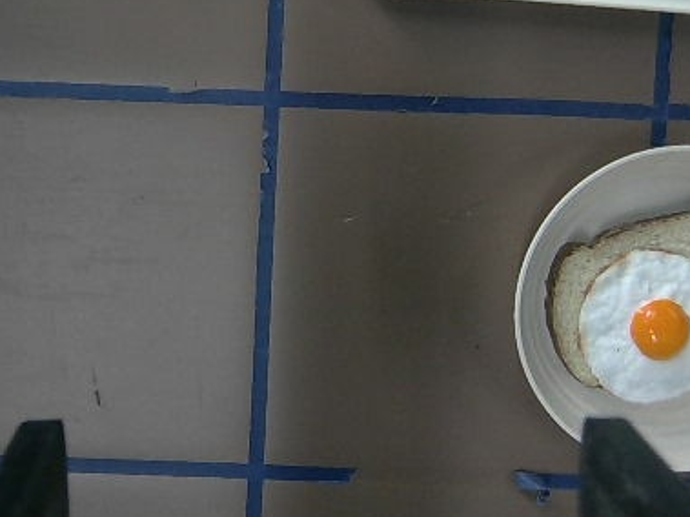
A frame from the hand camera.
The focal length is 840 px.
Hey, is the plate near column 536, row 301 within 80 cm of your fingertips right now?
yes
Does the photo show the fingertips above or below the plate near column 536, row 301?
below
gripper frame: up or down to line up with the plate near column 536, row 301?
down
